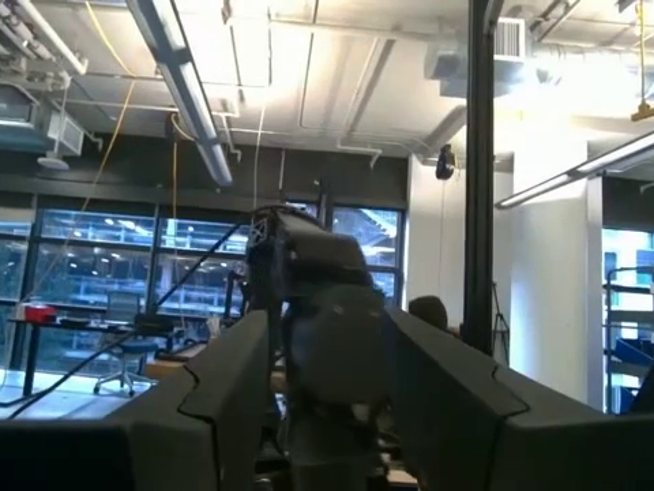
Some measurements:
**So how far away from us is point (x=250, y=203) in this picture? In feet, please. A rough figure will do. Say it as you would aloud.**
sixteen feet

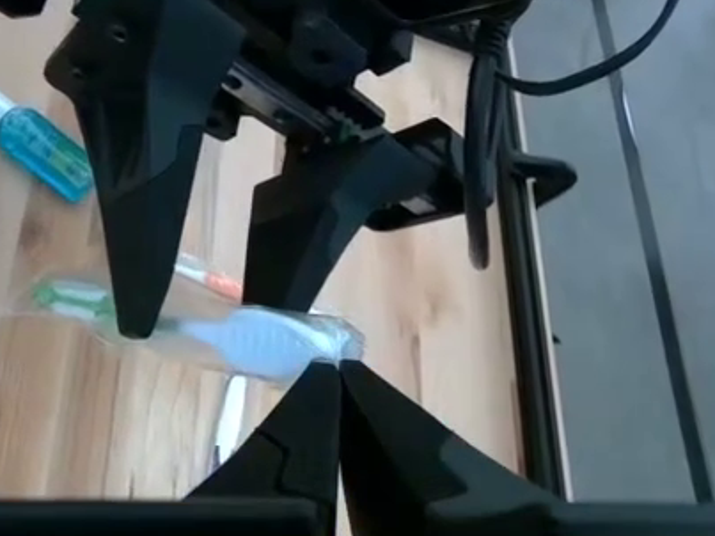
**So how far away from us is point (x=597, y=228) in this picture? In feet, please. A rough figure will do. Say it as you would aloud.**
seven feet

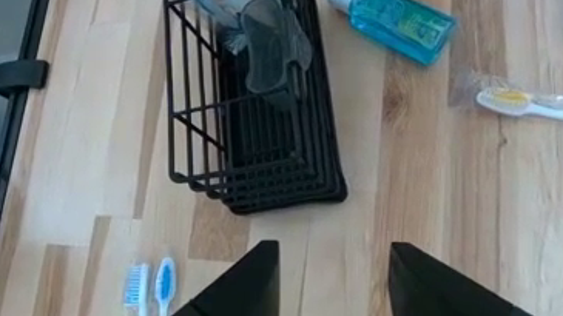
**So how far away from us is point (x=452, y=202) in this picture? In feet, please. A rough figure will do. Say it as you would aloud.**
one foot

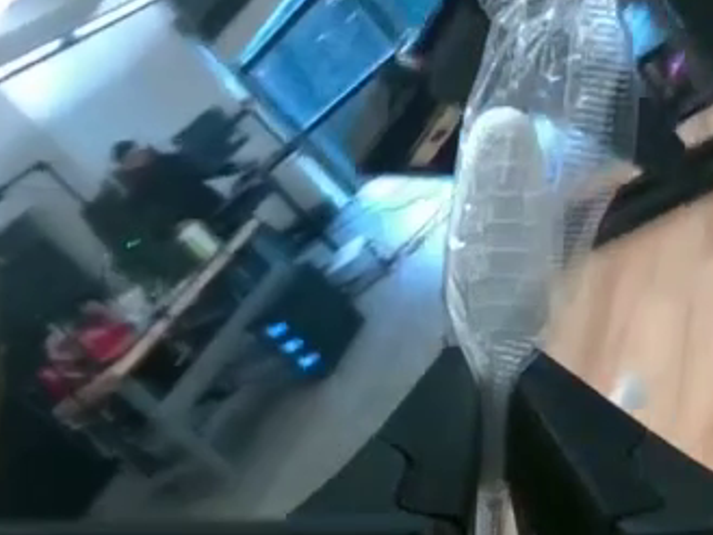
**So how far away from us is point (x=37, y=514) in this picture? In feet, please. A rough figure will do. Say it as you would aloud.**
eleven feet

